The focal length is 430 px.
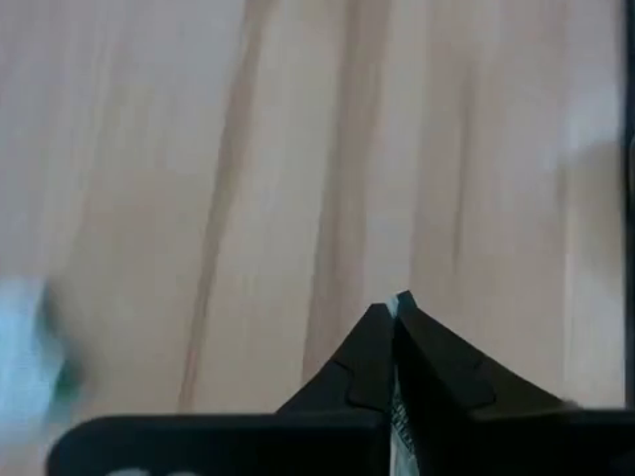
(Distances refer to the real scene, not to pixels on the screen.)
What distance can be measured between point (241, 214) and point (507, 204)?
5.60 inches

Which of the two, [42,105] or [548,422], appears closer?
[548,422]

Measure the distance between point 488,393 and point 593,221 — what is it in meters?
0.232

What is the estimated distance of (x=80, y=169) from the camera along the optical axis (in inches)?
6.98

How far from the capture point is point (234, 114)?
196 mm

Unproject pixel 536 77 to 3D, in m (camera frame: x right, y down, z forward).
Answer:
(0.130, -0.096, 0.246)

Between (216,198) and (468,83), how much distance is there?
151mm

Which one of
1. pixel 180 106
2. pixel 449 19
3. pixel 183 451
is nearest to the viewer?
pixel 183 451

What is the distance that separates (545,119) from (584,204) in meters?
0.055

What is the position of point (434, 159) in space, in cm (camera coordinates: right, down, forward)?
(6.1, -4.1, 22.0)

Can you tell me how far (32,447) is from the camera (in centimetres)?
16.0

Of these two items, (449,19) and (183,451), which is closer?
(183,451)

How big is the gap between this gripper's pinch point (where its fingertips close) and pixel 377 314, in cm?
1.2

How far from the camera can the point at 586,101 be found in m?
0.254

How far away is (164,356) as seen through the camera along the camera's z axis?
0.175m

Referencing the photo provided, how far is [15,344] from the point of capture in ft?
0.521

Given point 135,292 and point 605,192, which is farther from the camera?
point 605,192

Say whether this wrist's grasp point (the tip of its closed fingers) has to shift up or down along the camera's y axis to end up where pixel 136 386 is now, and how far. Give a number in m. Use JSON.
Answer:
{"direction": "down", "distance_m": 0.038}

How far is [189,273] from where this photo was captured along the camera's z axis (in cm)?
18.2

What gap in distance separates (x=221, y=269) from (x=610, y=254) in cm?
22.3

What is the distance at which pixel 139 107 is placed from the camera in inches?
7.34

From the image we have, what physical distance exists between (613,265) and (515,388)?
232 mm

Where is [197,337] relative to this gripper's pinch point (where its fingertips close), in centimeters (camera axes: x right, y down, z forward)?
(-6.7, 2.1, 7.1)

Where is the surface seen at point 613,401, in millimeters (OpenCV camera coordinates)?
(168, 93, 229)

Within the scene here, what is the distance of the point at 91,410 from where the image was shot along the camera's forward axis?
0.166 meters

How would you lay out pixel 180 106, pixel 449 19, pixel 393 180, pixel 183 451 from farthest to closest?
pixel 449 19, pixel 393 180, pixel 180 106, pixel 183 451

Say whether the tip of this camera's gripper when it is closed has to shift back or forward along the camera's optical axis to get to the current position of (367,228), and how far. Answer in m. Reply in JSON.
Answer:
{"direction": "forward", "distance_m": 0.097}
